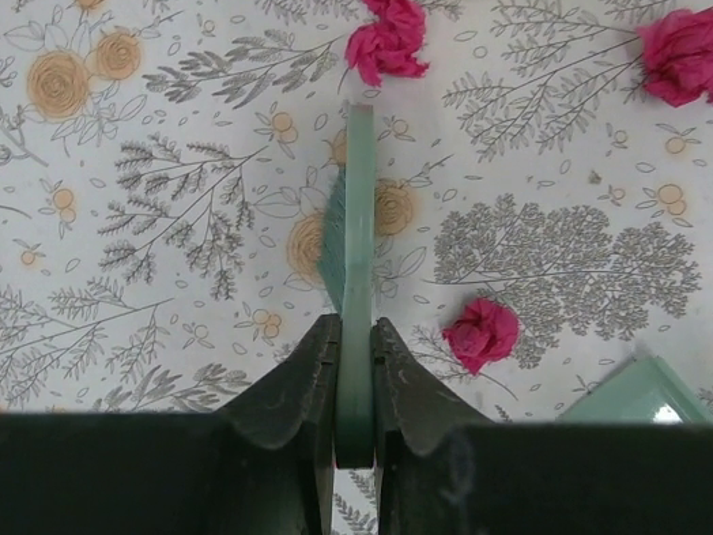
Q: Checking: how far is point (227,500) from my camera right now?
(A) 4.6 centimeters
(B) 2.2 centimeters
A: A
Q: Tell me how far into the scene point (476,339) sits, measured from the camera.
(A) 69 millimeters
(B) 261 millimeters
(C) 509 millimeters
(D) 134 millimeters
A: B
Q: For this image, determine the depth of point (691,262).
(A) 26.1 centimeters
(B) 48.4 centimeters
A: A
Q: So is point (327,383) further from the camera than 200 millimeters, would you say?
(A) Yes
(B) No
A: B
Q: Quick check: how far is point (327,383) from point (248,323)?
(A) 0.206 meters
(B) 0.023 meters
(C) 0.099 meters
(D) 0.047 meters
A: A
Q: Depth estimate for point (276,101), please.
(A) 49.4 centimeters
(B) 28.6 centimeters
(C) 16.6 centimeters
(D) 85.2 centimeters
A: B
